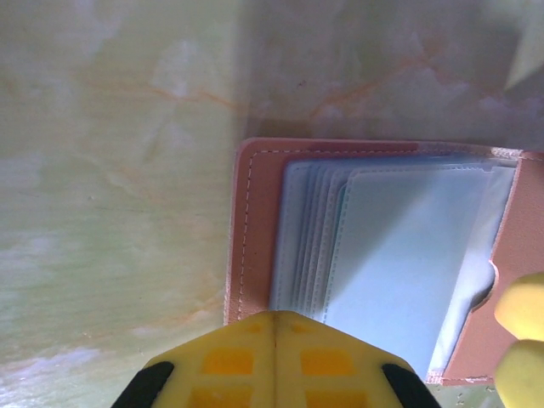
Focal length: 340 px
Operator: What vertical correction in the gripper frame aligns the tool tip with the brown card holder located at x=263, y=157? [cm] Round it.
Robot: Move 4 cm up.
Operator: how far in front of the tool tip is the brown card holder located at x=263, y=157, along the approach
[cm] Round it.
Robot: 1 cm along the approach axis.
